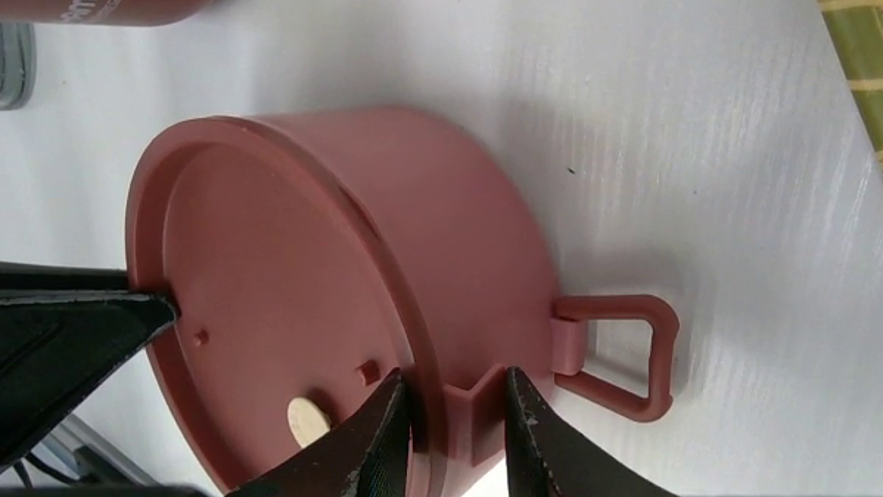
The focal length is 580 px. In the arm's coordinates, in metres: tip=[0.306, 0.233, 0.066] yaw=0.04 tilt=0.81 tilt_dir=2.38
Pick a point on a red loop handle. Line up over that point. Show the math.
Red loop handle: pixel (640, 307)
Going straight down, the gripper lands at: (457, 375)
Offset right in the picture ≈ 0.032 m
Offset up in the picture ≈ 0.014 m
Picture right, in the arm's axes = (cos(yaw), sin(yaw)) = (cos(0.04), sin(0.04)) = (0.999, 0.040)
Picture up, in the arm's axes = (-sin(yaw), cos(yaw)) = (-0.040, 0.999)
Move = offset right × picture right + offset up × picture up = 0.032 × (0.999, 0.040) + 0.014 × (-0.040, 0.999) = (0.031, 0.015) m
Target = tip + move = (0.306, 0.233) + (0.031, 0.015) = (0.337, 0.248) m
Distance to move = √(0.031² + 0.015²) = 0.034 m
Already lined up (within 0.02 m)? 0.034 ≥ 0.02, so no
